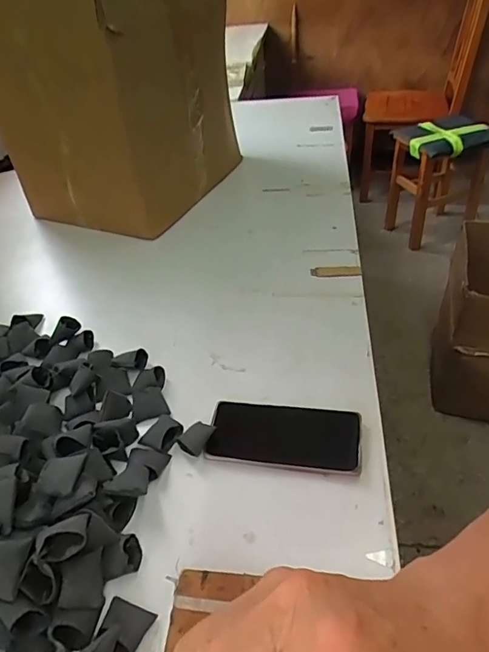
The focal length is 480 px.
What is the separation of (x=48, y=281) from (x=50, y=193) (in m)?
0.17

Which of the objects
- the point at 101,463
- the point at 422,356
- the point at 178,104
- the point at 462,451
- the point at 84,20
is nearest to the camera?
the point at 101,463

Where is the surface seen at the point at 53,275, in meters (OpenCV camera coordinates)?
(-0.352, -0.093, 0.879)

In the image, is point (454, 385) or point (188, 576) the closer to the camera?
point (188, 576)

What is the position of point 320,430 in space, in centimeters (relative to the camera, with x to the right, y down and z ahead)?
(8.2, 11.2, 51.4)

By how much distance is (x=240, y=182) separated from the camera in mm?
1020

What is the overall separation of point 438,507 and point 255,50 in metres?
1.72

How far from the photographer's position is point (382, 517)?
44.5 centimetres

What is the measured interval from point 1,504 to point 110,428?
130 millimetres

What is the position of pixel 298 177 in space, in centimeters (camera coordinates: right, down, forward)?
(11.4, -31.5, 101.2)

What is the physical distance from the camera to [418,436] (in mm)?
1365

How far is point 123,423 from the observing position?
20.17 inches

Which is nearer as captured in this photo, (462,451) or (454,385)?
(462,451)

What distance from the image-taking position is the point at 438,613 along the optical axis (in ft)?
0.56

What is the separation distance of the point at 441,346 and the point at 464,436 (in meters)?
0.30

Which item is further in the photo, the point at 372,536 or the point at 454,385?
the point at 454,385

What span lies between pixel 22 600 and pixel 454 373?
1.49 meters

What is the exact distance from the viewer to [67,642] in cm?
38.1

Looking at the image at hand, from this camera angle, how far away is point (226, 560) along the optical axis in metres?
0.42

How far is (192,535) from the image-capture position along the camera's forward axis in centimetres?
44.5

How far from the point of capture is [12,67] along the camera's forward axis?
708 millimetres

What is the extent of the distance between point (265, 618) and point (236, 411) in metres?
0.38

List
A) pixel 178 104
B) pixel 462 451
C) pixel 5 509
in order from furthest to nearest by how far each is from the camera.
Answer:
pixel 462 451 > pixel 178 104 > pixel 5 509
